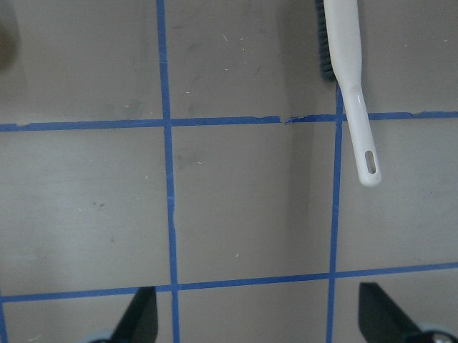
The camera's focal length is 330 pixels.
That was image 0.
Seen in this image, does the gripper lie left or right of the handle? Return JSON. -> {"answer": "left"}
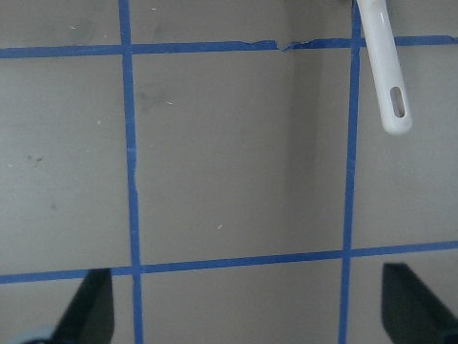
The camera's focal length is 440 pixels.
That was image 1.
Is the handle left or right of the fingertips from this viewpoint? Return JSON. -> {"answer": "right"}
